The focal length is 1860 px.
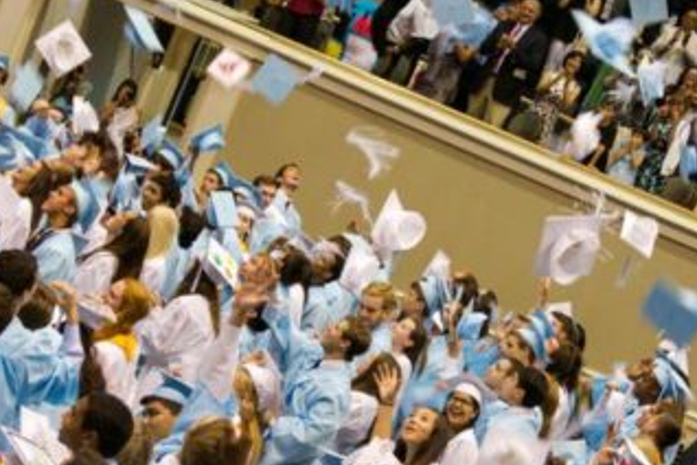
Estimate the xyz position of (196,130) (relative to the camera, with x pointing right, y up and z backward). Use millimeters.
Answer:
(-1352, 904, -16527)

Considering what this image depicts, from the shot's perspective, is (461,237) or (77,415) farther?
(461,237)

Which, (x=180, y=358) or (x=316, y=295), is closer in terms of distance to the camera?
(x=180, y=358)

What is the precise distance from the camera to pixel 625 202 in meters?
15.8

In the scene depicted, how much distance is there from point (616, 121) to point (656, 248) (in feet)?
4.17

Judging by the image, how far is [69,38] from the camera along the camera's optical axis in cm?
1397

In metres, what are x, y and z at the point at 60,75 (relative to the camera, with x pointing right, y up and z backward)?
(-2.41, 1.31, -15.62)

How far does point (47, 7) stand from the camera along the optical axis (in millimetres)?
16568

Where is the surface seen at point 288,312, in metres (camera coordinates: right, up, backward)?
(-0.30, -0.40, -9.39)

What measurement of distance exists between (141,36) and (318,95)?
1.94 meters

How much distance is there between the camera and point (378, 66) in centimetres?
1660

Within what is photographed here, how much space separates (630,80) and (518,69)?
1020 millimetres

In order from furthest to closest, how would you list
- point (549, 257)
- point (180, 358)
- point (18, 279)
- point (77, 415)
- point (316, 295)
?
1. point (549, 257)
2. point (316, 295)
3. point (180, 358)
4. point (18, 279)
5. point (77, 415)

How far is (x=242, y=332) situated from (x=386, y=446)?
4.04ft

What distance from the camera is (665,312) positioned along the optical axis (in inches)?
528

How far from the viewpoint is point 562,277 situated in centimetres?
1313

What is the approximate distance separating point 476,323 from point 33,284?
586 centimetres

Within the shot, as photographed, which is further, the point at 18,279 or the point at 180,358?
the point at 180,358

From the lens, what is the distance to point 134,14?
15.1 meters

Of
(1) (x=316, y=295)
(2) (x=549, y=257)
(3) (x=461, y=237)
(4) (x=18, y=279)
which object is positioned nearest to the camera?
(4) (x=18, y=279)

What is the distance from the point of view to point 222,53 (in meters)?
15.4

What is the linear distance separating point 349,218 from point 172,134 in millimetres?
2028

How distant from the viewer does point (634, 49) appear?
669 inches
